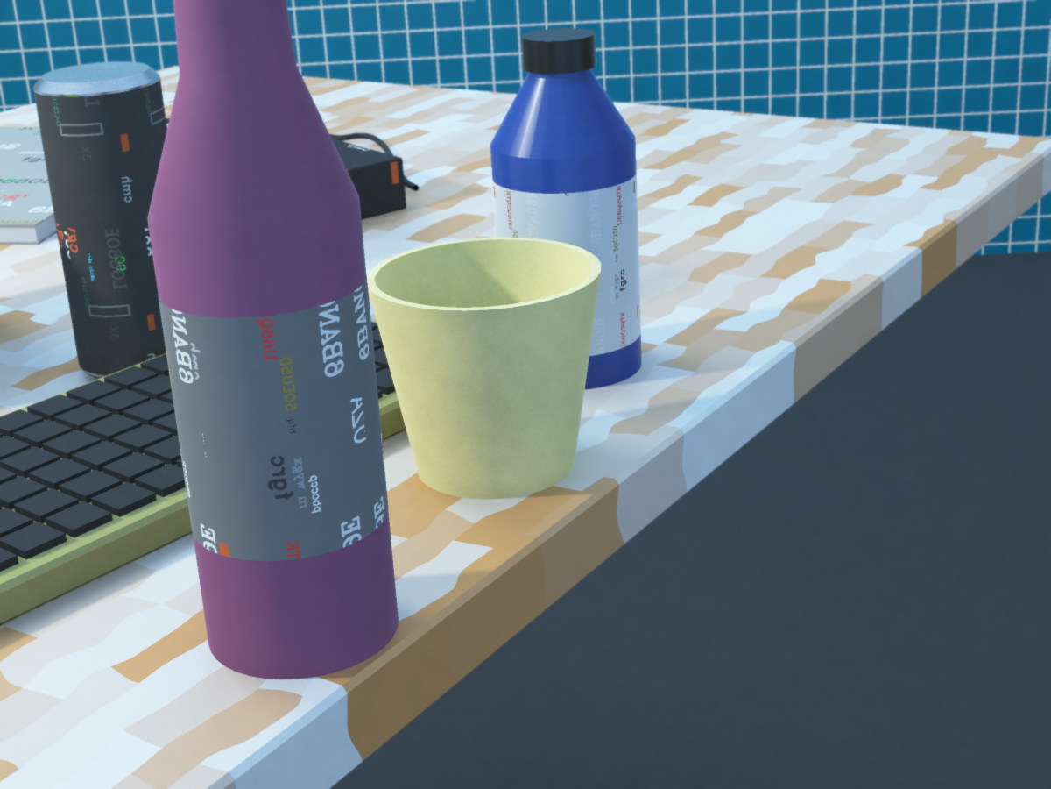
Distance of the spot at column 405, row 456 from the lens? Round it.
around 64 centimetres
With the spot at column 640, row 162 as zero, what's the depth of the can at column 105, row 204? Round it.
around -35 centimetres
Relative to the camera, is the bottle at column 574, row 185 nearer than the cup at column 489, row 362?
no
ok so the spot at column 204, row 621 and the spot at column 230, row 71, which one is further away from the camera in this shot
the spot at column 204, row 621
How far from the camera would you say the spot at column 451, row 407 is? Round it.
around 58 centimetres
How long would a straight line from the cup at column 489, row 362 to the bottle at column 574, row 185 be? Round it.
around 12 centimetres
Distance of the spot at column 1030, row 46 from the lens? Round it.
around 292 centimetres
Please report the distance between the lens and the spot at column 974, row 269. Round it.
around 299 centimetres
